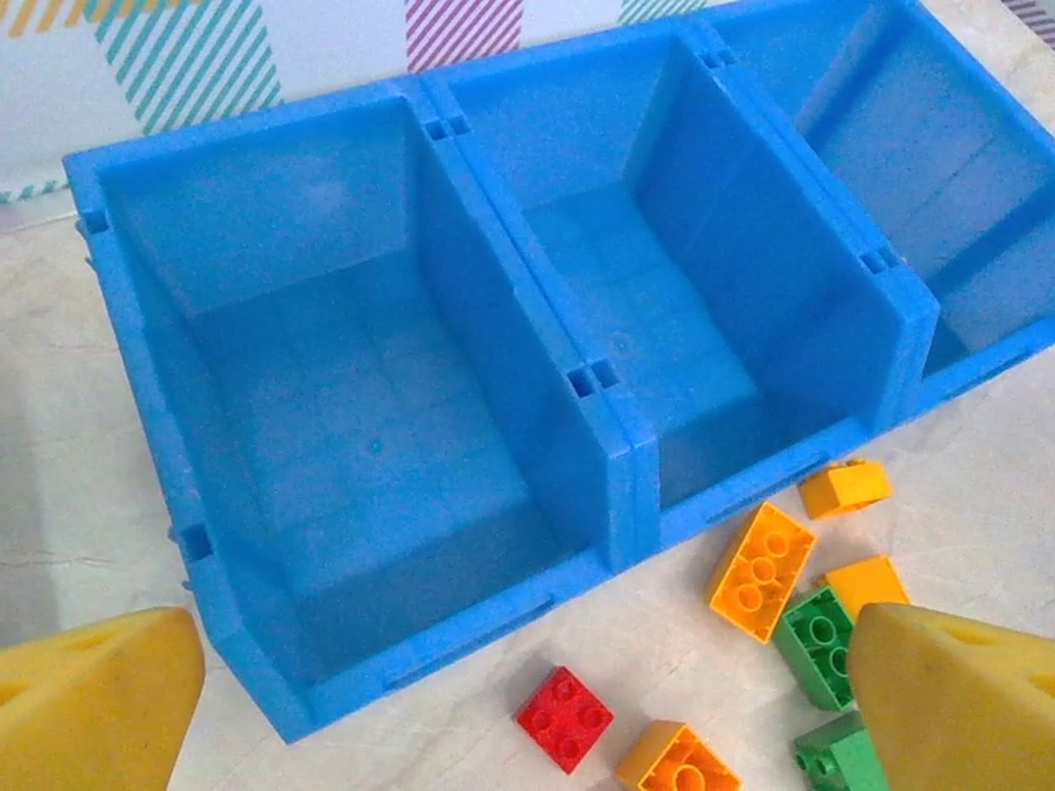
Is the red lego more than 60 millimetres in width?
No
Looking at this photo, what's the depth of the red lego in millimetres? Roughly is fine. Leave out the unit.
281
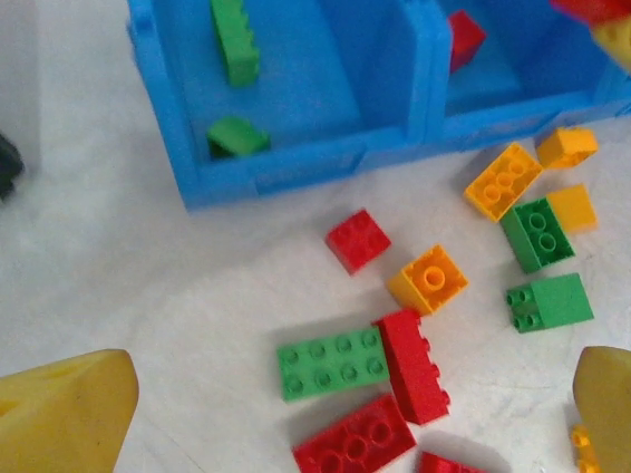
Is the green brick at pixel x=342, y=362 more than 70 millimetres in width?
No
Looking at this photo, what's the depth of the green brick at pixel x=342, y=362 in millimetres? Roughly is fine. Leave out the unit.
259
